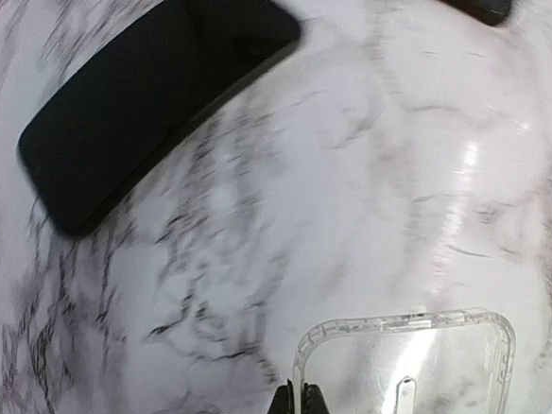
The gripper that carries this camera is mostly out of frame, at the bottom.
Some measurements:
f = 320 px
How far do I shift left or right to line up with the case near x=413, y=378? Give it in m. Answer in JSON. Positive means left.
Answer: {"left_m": -0.050}
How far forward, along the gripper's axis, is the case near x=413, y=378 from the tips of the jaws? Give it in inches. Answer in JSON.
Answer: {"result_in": 0.9}
